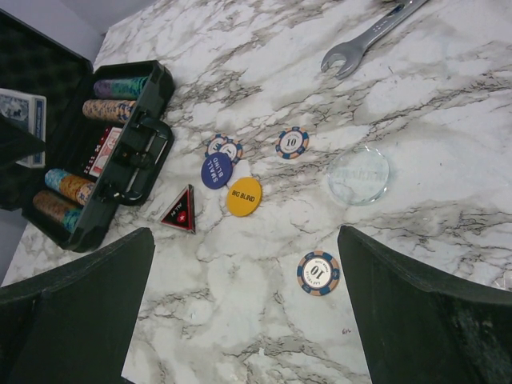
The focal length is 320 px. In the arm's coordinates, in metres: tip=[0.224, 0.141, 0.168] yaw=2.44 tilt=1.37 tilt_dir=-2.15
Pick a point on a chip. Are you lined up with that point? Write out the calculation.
Chip: pixel (318, 268)
Where the gripper would land if lowered vertically: (348, 285)
Gap right in the image ≈ -0.024 m
Gap up in the image ≈ 0.018 m
Image right, in the arm's axes = (cos(yaw), sin(yaw)) = (cos(2.44), sin(2.44)) = (-0.764, 0.645)
Image up, in the arm's axes = (-sin(yaw), cos(yaw)) = (-0.645, -0.764)
Move = gap right × image right + gap up × image up = -0.024 × (-0.764, 0.645) + 0.018 × (-0.645, -0.764) = (0.007, -0.029) m
New position = tip + move = (0.224, 0.141) + (0.007, -0.029) = (0.231, 0.112) m
Length of the move = √(0.007² + (-0.029)²) = 0.030 m
Lined up (within 0.02 m)? 0.030 ≥ 0.02, so no
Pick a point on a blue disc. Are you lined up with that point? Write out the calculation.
Blue disc: pixel (218, 168)
Where the gripper would land if lowered vertically: (348, 285)
Gap right in the image ≈ -0.140 m
Gap up in the image ≈ 0.157 m
Image right, in the arm's axes = (cos(yaw), sin(yaw)) = (cos(2.44), sin(2.44)) = (-0.764, 0.645)
Image up, in the arm's axes = (-sin(yaw), cos(yaw)) = (-0.645, -0.764)
Move = gap right × image right + gap up × image up = -0.140 × (-0.764, 0.645) + 0.157 × (-0.645, -0.764) = (0.006, -0.210) m
New position = tip + move = (0.224, 0.141) + (0.006, -0.210) = (0.230, -0.069) m
Length of the move = √(0.006² + (-0.210)²) = 0.210 m
Lined up (within 0.02 m)? 0.210 ≥ 0.02, so no
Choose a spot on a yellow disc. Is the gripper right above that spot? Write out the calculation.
Yellow disc: pixel (246, 192)
Where the gripper would land if lowered vertically: (348, 285)
Gap right in the image ≈ -0.102 m
Gap up in the image ≈ 0.114 m
Image right, in the arm's axes = (cos(yaw), sin(yaw)) = (cos(2.44), sin(2.44)) = (-0.764, 0.645)
Image up, in the arm's axes = (-sin(yaw), cos(yaw)) = (-0.645, -0.764)
Move = gap right × image right + gap up × image up = -0.102 × (-0.764, 0.645) + 0.114 × (-0.645, -0.764) = (0.004, -0.153) m
New position = tip + move = (0.224, 0.141) + (0.004, -0.153) = (0.228, -0.012) m
Length of the move = √(0.004² + (-0.153)²) = 0.153 m
Lined up (within 0.02 m)? 0.153 ≥ 0.02, so no
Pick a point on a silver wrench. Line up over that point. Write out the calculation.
Silver wrench: pixel (350, 51)
Where the gripper would land if lowered vertically: (348, 285)
Gap right in the image ≈ 0.042 m
Gap up in the image ≈ 0.249 m
Image right, in the arm's axes = (cos(yaw), sin(yaw)) = (cos(2.44), sin(2.44)) = (-0.764, 0.645)
Image up, in the arm's axes = (-sin(yaw), cos(yaw)) = (-0.645, -0.764)
Move = gap right × image right + gap up × image up = 0.042 × (-0.764, 0.645) + 0.249 × (-0.645, -0.764) = (-0.193, -0.163) m
New position = tip + move = (0.224, 0.141) + (-0.193, -0.163) = (0.031, -0.022) m
Length of the move = √((-0.193)² + (-0.163)²) = 0.253 m
Lined up already (within 0.02 m)? 0.253 ≥ 0.02, so no
